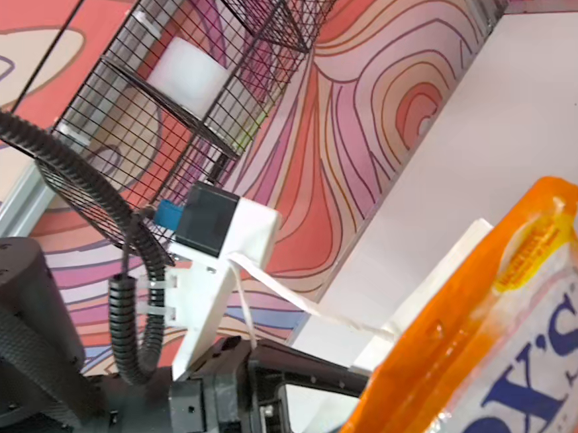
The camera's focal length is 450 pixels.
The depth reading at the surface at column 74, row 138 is 47.6 centimetres.
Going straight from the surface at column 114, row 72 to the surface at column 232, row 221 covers 32.6 centimetres.
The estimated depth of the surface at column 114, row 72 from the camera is 47.6 centimetres.
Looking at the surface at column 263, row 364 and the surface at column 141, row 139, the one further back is the surface at column 141, row 139.
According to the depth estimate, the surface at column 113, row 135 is 50.5 centimetres from the camera.
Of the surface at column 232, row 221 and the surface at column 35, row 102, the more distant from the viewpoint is the surface at column 35, row 102.
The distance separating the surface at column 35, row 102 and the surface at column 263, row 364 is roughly 39.6 centimetres.
